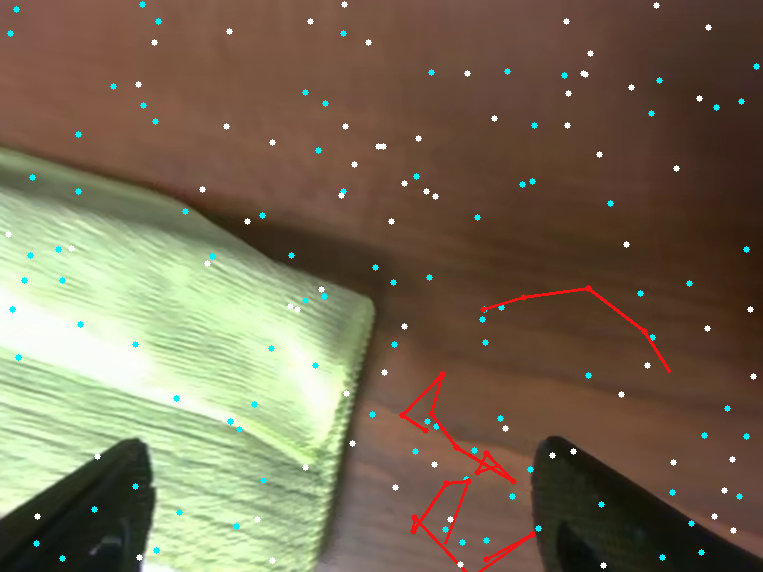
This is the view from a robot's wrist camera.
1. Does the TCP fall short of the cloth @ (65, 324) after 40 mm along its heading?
Yes.
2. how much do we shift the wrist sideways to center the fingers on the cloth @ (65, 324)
Probably 84 mm to the left.
